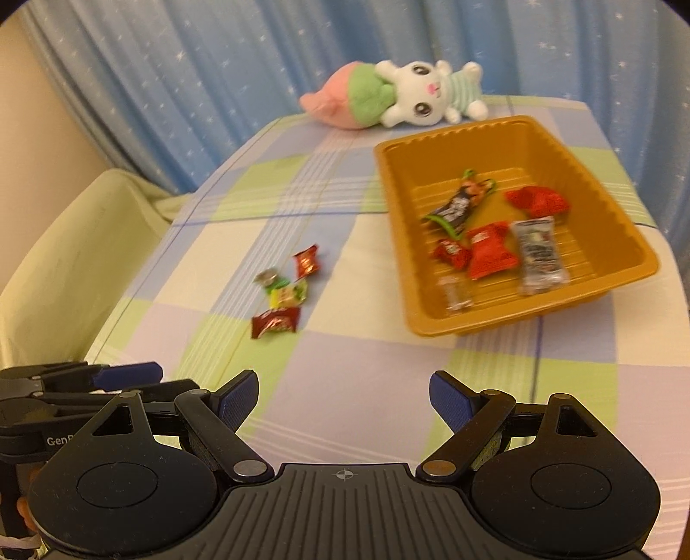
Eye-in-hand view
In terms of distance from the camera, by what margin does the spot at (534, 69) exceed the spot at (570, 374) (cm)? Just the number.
26.3

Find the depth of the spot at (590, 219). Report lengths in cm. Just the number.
23.5

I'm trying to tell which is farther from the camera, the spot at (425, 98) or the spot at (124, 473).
spot at (425, 98)

